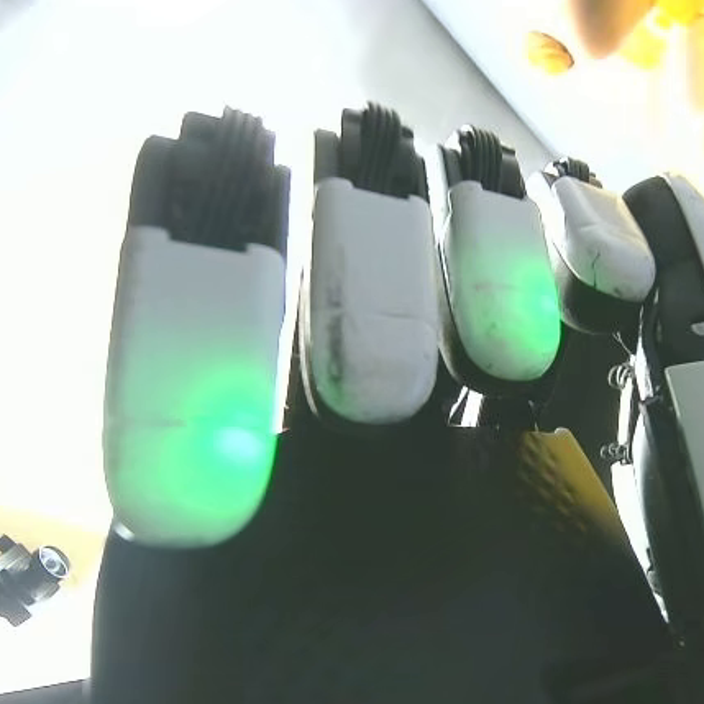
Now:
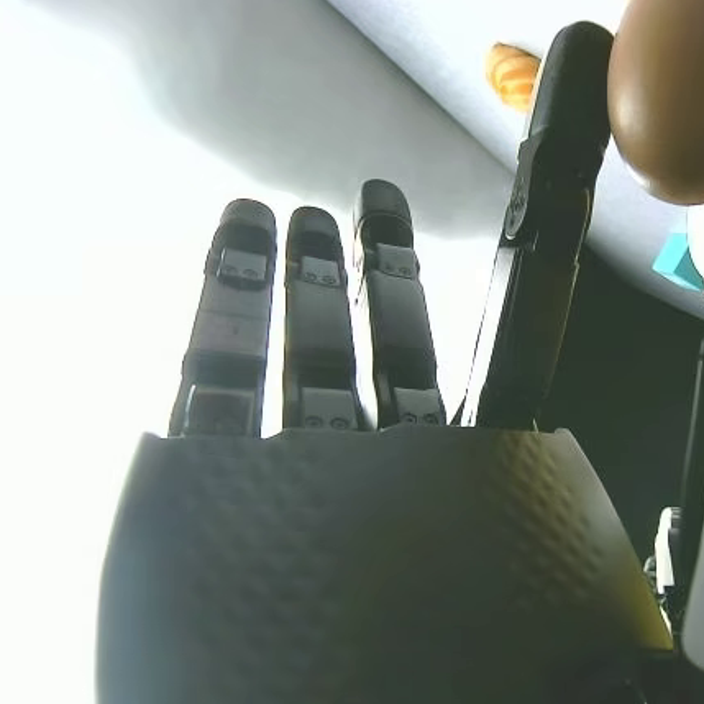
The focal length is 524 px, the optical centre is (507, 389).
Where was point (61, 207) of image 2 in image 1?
[275, 110]
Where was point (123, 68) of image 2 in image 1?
[324, 36]
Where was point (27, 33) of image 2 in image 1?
[283, 11]
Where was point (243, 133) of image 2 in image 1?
[377, 87]
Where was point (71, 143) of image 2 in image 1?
[289, 74]
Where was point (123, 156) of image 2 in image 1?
[313, 87]
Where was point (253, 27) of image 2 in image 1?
[393, 24]
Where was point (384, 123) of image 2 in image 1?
[460, 97]
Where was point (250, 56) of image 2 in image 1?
[388, 41]
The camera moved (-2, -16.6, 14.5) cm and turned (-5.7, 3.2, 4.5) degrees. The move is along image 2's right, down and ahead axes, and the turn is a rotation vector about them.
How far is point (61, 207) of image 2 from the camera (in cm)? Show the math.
In image 1: (275, 110)
Lens distortion: too large to triangulate
Depth by eye: about 23.6 cm
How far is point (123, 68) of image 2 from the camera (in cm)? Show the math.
In image 1: (324, 36)
Lens distortion: too large to triangulate
Depth by eye: about 22.5 cm
